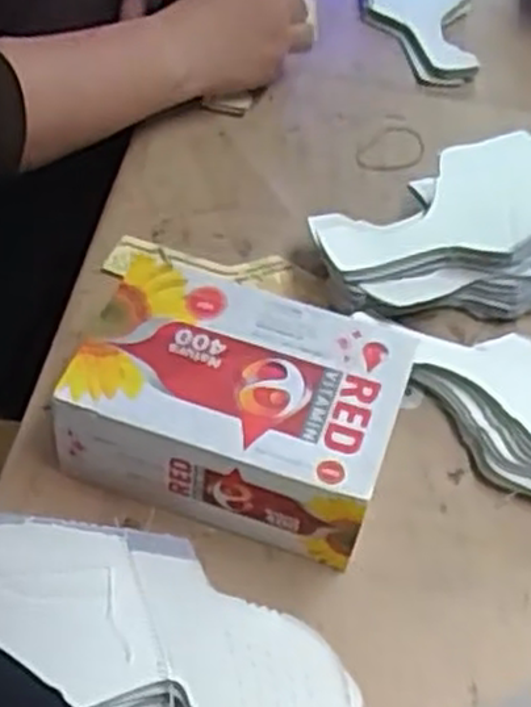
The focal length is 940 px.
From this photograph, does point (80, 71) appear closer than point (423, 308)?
No

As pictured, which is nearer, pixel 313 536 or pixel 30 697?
pixel 30 697

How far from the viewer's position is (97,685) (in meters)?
0.392

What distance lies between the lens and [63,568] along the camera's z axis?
16.27 inches

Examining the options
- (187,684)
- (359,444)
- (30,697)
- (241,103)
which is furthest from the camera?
(241,103)

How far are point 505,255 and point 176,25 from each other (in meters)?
0.263

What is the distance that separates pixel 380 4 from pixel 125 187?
28.2cm

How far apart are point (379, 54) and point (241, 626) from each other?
1.708ft

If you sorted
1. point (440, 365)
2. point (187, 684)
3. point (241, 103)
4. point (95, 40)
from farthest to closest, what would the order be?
point (241, 103), point (95, 40), point (440, 365), point (187, 684)

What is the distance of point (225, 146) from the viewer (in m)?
0.670

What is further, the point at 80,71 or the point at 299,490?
the point at 80,71

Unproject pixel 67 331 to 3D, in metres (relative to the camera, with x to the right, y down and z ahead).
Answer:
(-0.116, -0.012, 0.548)

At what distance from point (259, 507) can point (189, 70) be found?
32.5 centimetres

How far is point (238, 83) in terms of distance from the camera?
0.662 m

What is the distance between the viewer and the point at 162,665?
0.398 metres

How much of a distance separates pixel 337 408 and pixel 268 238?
0.651 feet

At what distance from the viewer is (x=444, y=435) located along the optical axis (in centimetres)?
52.6

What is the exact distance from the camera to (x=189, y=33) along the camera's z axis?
0.626 metres

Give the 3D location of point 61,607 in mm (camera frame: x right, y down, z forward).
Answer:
(-91, 113, 410)

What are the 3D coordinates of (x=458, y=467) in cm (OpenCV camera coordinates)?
(10.5, 6.3, 51.4)

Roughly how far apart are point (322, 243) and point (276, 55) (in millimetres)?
179

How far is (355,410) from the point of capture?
1.476 feet

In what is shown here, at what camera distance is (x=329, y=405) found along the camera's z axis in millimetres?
450
